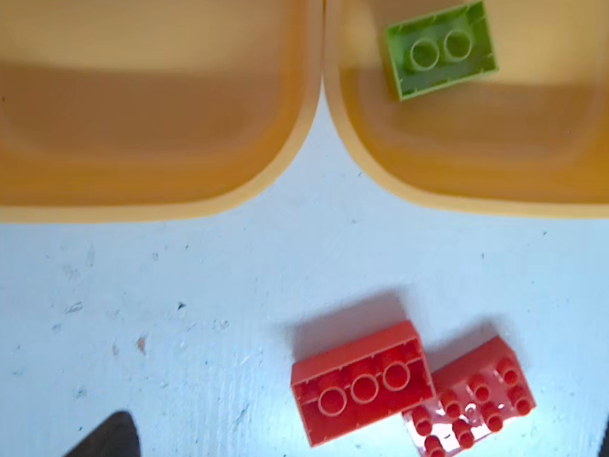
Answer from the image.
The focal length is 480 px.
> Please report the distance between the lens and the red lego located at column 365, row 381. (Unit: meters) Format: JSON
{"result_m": 0.231}
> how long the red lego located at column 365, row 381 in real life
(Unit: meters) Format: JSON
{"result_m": 0.064}
